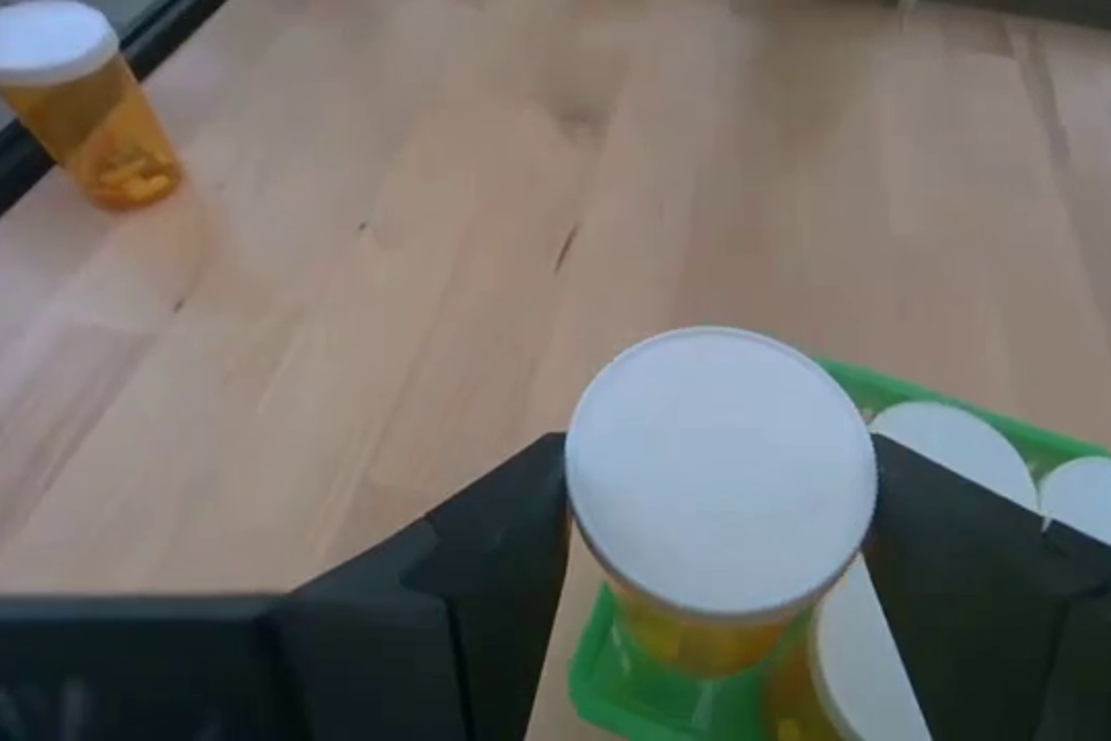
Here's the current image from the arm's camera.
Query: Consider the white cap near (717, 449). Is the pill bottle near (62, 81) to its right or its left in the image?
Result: left
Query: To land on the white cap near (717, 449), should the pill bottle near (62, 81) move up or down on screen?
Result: down
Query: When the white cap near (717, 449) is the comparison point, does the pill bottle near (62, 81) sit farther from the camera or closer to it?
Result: farther
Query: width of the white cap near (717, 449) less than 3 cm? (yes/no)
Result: no
